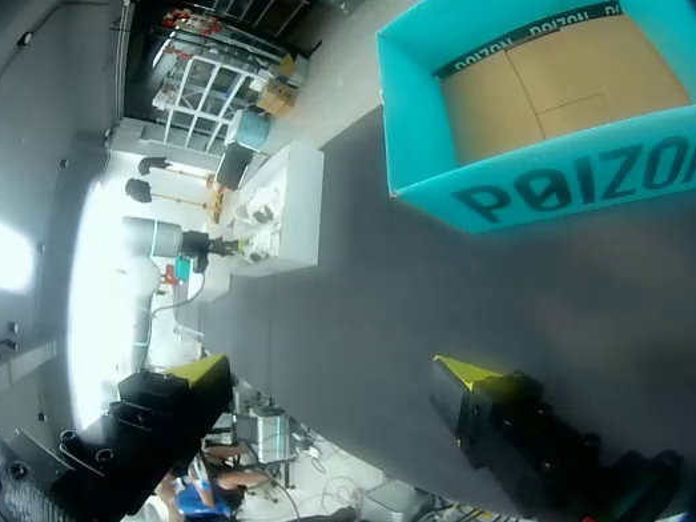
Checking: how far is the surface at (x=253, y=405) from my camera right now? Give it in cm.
203 cm
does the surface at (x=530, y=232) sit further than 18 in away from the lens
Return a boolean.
False
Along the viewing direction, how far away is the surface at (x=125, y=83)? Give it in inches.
115 in
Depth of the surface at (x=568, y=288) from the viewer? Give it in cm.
24 cm
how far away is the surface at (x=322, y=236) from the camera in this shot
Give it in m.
0.63 m
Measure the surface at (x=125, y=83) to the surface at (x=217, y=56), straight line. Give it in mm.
2572 mm
